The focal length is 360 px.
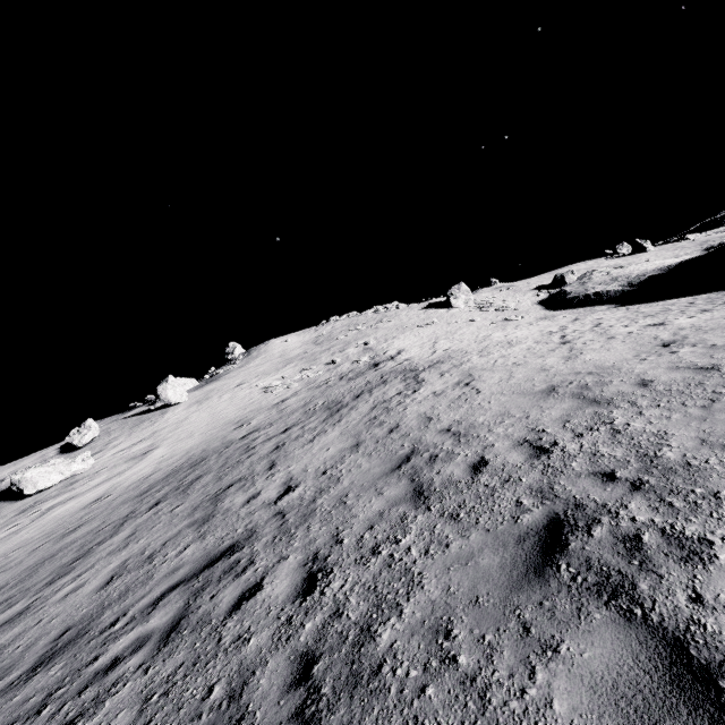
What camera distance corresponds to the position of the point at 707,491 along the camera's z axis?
3.70 m

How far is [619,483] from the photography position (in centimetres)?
439

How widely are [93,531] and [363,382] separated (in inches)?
497

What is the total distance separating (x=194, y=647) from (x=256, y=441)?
418 inches

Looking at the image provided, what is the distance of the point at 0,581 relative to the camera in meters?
10.5

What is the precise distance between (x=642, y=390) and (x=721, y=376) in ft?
3.78

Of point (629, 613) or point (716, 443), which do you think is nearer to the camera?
point (629, 613)

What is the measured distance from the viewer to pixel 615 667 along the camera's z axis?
7.93 feet

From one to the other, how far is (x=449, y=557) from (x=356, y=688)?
1.69 metres

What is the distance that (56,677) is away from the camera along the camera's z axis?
5078 mm

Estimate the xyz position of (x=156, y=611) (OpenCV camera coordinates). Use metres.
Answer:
(-3.27, 3.96, 5.77)

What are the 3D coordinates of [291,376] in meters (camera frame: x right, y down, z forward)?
(-5.95, 1.19, 30.47)

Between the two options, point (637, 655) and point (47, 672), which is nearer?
point (637, 655)

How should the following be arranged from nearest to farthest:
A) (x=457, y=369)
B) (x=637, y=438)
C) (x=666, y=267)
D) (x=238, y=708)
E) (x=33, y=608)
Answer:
(x=238, y=708) → (x=637, y=438) → (x=33, y=608) → (x=457, y=369) → (x=666, y=267)

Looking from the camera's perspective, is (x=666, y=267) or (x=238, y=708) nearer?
(x=238, y=708)

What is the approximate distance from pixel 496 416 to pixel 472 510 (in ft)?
12.4

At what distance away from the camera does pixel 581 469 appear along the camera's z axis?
5016mm

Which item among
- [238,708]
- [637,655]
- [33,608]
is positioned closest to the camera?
[637,655]

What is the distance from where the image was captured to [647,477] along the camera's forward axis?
4289 millimetres

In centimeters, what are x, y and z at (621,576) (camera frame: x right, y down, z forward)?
(221, 182, 310)

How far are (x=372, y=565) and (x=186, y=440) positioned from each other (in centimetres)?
1902

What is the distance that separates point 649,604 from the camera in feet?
9.05

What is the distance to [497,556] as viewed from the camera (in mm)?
3967
